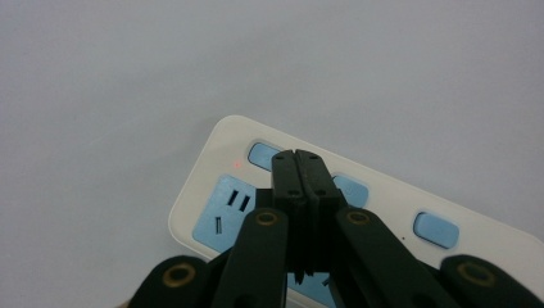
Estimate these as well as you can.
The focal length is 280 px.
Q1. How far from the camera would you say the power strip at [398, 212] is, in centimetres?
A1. 12.8 cm

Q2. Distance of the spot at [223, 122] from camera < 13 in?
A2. Yes

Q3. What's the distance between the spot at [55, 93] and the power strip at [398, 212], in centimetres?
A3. 22.7 cm

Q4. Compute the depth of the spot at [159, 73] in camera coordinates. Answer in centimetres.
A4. 19.0 cm

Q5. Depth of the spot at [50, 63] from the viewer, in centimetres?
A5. 19.7 cm

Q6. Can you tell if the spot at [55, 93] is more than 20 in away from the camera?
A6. No

